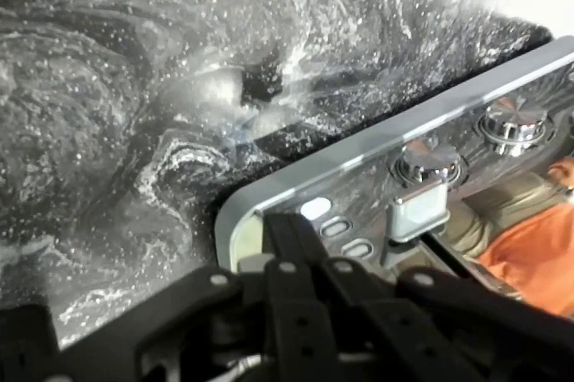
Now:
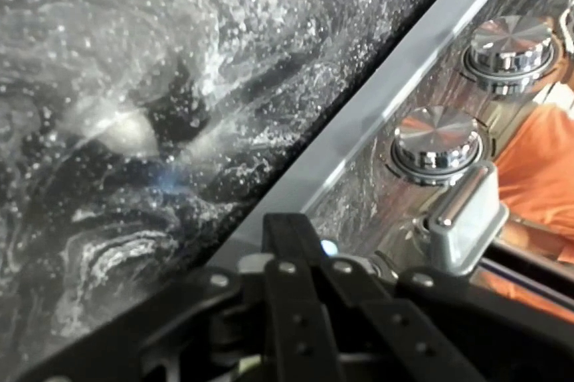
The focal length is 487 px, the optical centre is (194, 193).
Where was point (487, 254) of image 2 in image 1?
[423, 238]
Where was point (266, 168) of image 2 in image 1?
[308, 144]
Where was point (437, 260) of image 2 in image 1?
[389, 227]
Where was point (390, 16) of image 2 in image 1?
[444, 71]
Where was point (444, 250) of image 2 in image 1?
[393, 219]
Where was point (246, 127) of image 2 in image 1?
[304, 108]
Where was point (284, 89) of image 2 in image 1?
[340, 92]
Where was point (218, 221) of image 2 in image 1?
[260, 165]
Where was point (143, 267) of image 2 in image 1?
[201, 171]
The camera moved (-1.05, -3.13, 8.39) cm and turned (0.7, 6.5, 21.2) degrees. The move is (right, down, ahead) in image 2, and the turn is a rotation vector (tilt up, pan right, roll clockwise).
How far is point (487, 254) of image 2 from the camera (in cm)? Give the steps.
Match in image 1: (423, 238)
Lens distortion: small
Corrected for the turn = (423, 238) rotated by (-0.7, -6.5, -21.2) degrees = (362, 169)
Disparity in x = 362 − 487 = -125 px
Pixels from centre = 362 − 194 = 168 px
Depth = (focal length × move right − pixels from centre × move ahead) ÷ disparity = (487 × (-1.05) − 168 × 8.39) ÷ (-125) = (-511.35 − 1409.52) ÷ (-125) = -1920.87 ÷ (-125) = 15.4 cm
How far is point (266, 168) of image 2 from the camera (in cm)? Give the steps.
Match in image 1: (308, 144)
Lens distortion: small
Corrected for the turn = (308, 144) rotated by (-0.7, -6.5, -21.2) degrees = (228, 123)
Disparity in y = 123 − 168 = -45 px
Pixels from centre = 123 − 193 = -70 px
Depth = (focal length × move down − pixels from centre × move ahead) ÷ disparity = (487 × (-3.13) − (-70) × 8.39) ÷ (-45) = (-1524.31 − (-587.3)) ÷ (-45) = -937.01 ÷ (-45) = 20.8 cm
